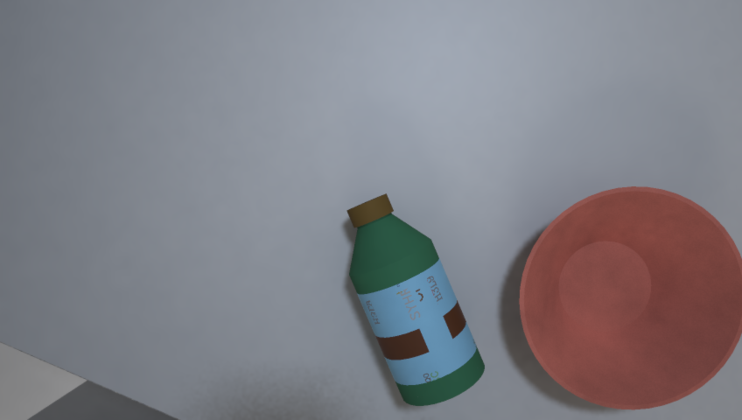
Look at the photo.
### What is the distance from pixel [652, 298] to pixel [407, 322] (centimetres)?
About 19.3 cm

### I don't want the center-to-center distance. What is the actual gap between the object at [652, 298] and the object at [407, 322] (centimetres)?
About 3.3 cm

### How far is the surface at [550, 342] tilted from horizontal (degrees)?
About 47 deg

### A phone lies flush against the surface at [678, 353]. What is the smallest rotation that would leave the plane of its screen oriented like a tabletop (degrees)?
About 47 deg

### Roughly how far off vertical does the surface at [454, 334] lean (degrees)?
About 50 deg

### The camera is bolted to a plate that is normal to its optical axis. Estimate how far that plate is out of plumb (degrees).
About 87 deg

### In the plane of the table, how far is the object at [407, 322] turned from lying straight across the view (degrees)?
About 67 deg

